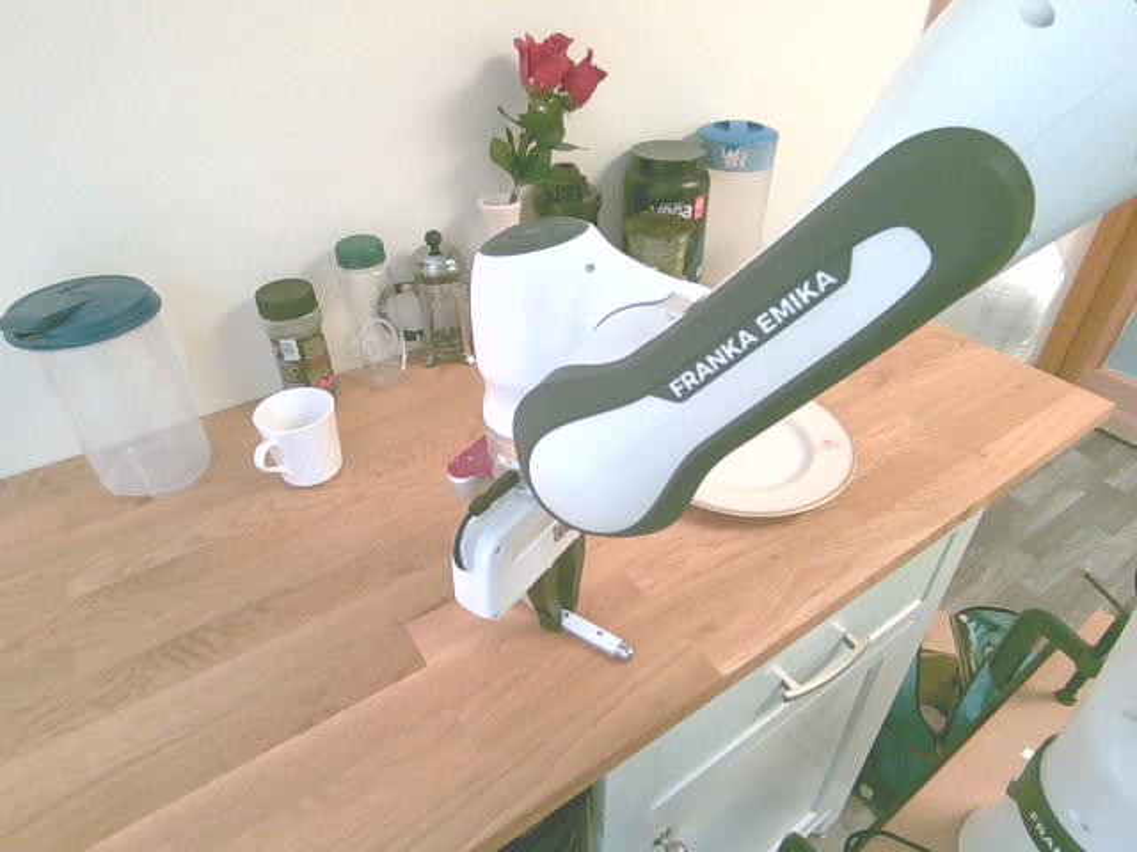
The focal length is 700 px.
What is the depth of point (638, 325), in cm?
37.7
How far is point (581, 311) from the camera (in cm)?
41.3
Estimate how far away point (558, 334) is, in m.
0.41
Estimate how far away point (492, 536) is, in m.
0.46
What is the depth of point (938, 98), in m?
0.25
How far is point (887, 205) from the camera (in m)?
0.25
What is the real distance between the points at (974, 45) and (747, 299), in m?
0.12
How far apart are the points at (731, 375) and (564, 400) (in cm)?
8.1
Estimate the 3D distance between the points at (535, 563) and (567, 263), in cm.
22.6
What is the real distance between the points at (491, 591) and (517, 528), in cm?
4.6
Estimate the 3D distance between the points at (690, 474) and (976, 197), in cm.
15.5
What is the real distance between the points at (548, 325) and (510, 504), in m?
0.14
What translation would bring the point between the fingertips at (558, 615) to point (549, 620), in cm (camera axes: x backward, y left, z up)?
2.2, 0.7, 0.1
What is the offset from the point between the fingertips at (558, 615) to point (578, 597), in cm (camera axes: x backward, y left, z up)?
0.4, -1.7, 1.7
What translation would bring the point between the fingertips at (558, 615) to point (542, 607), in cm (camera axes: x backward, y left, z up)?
3.0, 1.3, 1.4
